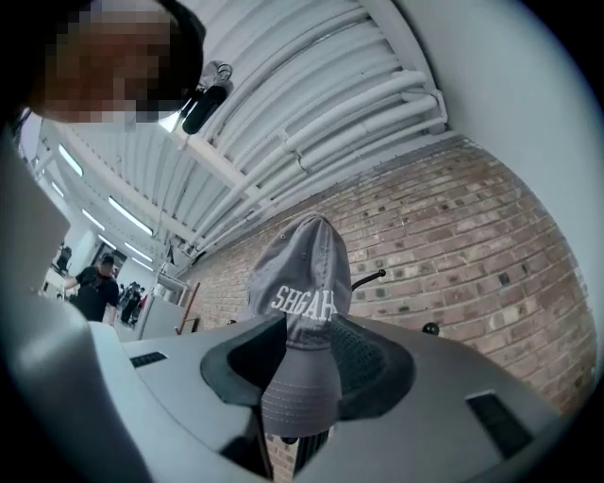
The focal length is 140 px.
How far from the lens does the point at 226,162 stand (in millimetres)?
1296

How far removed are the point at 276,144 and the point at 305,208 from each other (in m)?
0.71

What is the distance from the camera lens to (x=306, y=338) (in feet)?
0.37

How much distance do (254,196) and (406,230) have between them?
119.6 cm

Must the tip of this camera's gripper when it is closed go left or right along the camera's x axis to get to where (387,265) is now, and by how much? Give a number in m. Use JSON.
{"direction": "right", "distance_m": 0.344}

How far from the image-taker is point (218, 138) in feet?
3.67

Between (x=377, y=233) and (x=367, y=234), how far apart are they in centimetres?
4.6

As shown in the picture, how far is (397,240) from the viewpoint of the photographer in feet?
1.79

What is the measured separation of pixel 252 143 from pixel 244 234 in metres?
1.04

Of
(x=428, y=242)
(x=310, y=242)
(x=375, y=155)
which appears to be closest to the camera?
(x=310, y=242)

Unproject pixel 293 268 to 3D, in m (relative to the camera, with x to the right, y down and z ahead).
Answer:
(-0.010, 0.025, 0.140)

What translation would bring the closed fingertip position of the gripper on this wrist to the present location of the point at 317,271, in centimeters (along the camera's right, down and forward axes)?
(2.1, -2.4, 3.6)

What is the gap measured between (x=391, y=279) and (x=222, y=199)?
6.879 ft

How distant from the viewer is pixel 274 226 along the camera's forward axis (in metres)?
1.31

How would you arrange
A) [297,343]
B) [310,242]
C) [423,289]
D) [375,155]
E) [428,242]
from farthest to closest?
[375,155]
[428,242]
[423,289]
[310,242]
[297,343]

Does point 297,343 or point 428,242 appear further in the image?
point 428,242

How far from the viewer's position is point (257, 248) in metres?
1.28

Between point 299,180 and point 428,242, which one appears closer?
point 428,242

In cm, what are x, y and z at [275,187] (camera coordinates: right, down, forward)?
(-23.6, -46.2, 111.5)

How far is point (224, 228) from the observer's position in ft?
5.46

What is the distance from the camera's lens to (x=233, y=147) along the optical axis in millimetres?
1206

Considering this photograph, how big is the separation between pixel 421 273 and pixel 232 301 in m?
1.25

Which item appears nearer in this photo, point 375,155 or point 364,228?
point 364,228

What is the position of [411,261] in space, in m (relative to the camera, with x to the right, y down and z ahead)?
(0.412, 0.071, 0.463)

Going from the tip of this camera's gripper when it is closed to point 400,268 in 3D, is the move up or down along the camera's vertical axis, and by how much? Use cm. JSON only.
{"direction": "down", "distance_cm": 4.4}

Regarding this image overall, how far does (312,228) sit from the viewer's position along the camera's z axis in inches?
6.99

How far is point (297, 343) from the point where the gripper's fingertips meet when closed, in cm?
3.7
